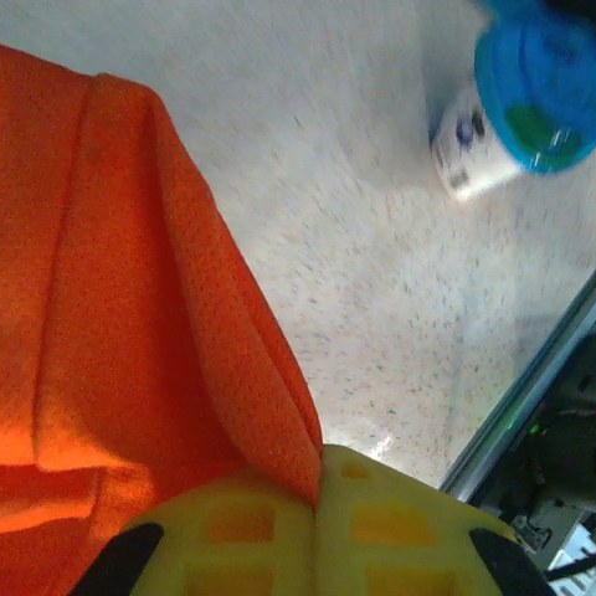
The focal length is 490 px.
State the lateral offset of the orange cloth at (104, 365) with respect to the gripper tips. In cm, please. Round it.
6 centimetres to the left

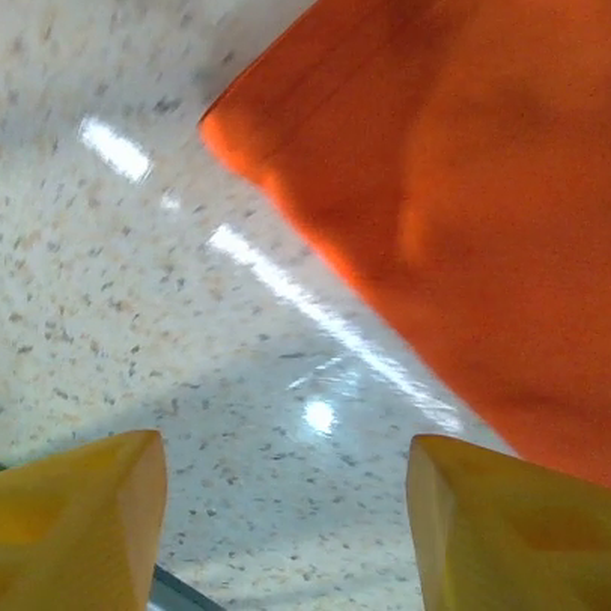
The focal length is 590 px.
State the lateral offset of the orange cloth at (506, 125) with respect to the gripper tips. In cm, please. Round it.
5 centimetres to the right

